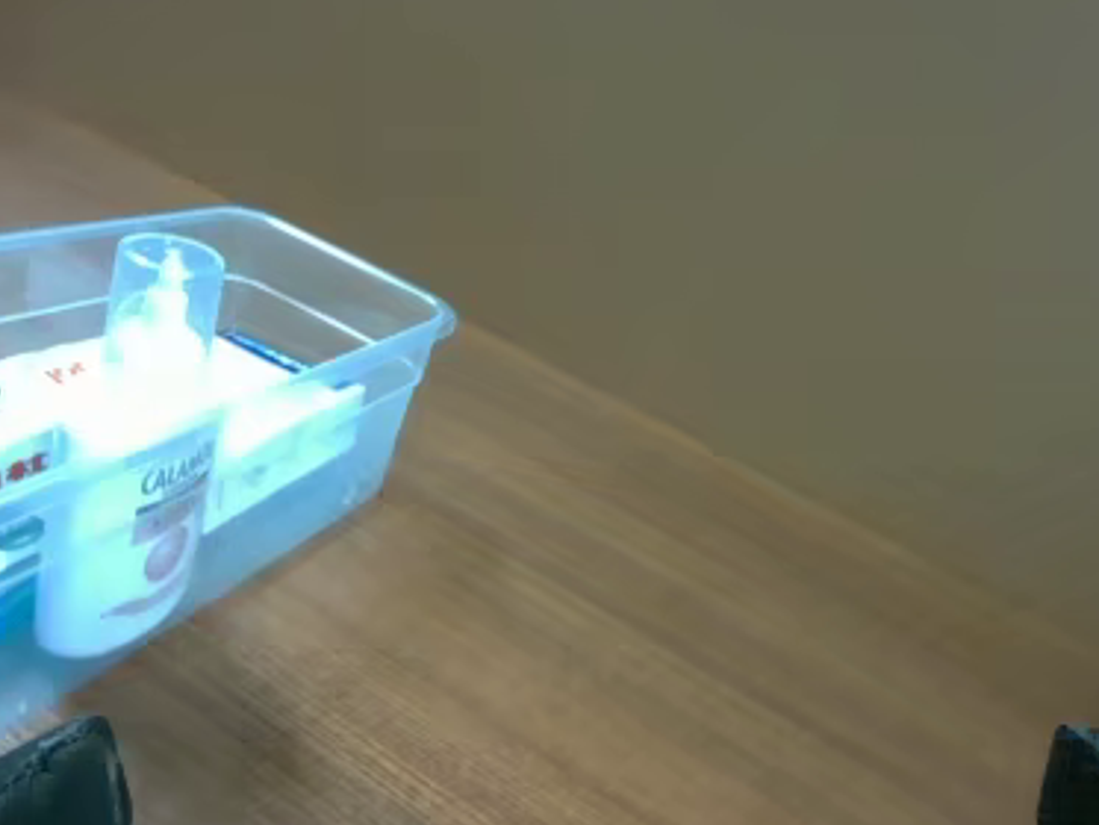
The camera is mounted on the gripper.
If the camera had to face the bottle at pixel (137, 520) squarely, which way would it rotate, right or left? left
If a spotlight crossed the photo starting at the left edge, would it light the bottle at pixel (137, 520) before or after lighting the centre? before
